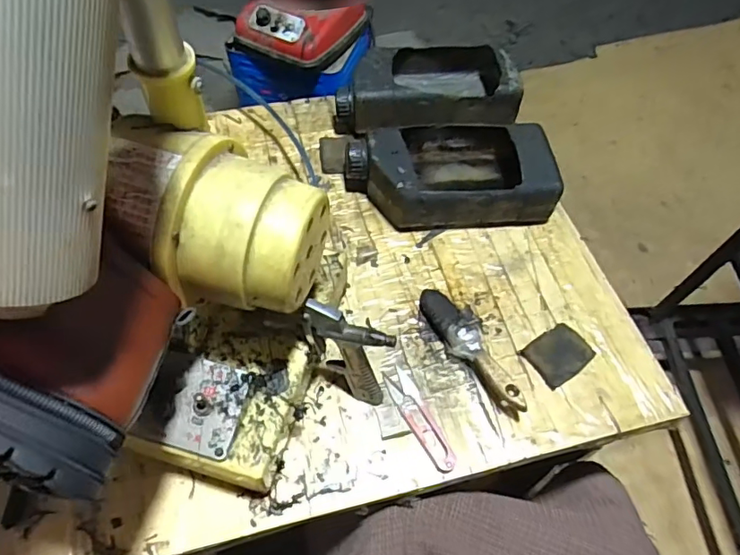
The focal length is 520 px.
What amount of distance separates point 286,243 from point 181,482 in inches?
9.42

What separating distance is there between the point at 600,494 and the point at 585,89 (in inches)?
60.38

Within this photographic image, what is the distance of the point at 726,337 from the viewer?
102.6 cm

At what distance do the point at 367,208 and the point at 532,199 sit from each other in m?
0.181

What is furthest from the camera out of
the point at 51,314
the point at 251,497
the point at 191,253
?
the point at 251,497

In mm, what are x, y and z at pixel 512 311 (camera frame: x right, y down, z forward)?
(146, 34, 535)

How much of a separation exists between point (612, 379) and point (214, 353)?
1.201ft

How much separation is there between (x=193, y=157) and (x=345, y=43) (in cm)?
74.1

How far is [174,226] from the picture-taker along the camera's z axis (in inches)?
12.51

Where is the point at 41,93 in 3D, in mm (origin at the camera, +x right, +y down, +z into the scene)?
(-116, -65, 185)

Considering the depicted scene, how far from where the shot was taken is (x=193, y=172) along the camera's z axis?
0.321 m

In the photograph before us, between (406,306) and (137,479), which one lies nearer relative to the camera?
(137,479)

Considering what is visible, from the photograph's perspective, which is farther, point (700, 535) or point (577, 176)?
point (577, 176)

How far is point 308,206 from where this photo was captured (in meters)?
0.337

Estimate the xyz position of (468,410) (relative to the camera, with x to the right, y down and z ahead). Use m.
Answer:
(0.089, 0.120, 0.472)

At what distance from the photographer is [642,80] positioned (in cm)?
161.2

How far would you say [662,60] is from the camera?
159.5 cm

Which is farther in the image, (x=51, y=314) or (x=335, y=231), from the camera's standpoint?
(x=335, y=231)

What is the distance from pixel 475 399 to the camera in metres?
0.479

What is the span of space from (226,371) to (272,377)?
0.134ft

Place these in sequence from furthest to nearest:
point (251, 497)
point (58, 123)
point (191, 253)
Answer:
point (251, 497), point (191, 253), point (58, 123)

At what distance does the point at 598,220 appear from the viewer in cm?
130.9

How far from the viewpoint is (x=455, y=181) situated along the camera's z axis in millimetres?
612
